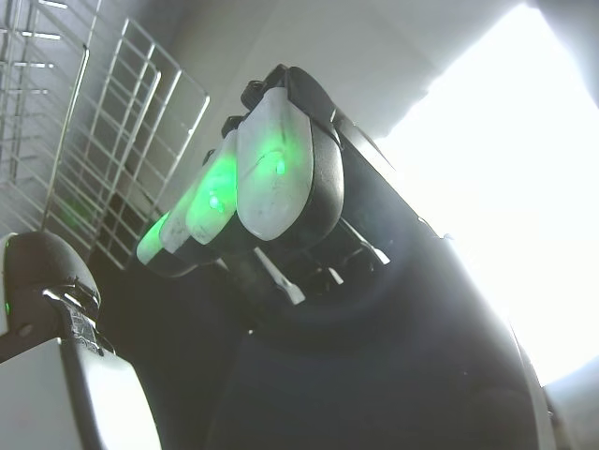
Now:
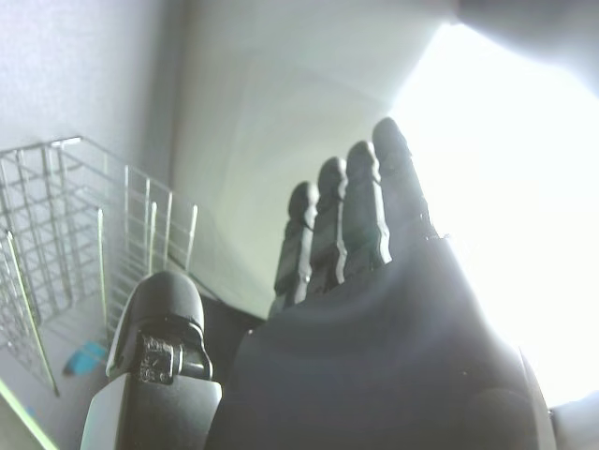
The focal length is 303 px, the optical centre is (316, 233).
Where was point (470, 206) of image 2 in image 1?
[472, 205]
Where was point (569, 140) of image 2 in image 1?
[586, 167]
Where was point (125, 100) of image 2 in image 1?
out of view
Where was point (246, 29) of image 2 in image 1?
out of view
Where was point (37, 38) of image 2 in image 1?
out of view
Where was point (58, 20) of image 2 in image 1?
out of view
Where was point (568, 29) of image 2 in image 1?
out of view
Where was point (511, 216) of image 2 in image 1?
[505, 226]
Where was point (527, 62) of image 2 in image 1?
[581, 76]
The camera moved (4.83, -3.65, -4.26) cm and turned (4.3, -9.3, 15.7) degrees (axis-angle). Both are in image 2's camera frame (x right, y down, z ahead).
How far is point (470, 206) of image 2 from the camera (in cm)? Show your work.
Same point in image 1: (472, 205)
Lens distortion: small
With the camera's turn undone = (472, 205) rotated by (-4.3, 9.3, -15.7) degrees = (526, 174)
Disparity in x = 526 - 470 = 56 px
Pixels from centre = 526 - 316 = 210 px
Depth = (focal length * move right - pixels from centre * move ahead) / disparity = (303 * 4.83 - 210 * (-4.26)) / 56 = (1463.49 - (-894.6)) / 56 = 2358.09 / 56 = 42.1 cm
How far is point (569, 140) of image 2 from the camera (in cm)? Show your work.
Same point in image 1: (586, 167)
Lens distortion: small
With the camera's turn undone = (586, 167) rotated by (-4.3, 9.3, -15.7) degrees = (649, 93)
Disparity in x = 649 - 569 = 80 px
Pixels from centre = 649 - 316 = 333 px
Depth = (focal length * move right - pixels from centre * move ahead) / disparity = (303 * 4.83 - 333 * (-4.26)) / 80 = (1463.49 - (-1418.58)) / 80 = 2882.07 / 80 = 36.0 cm
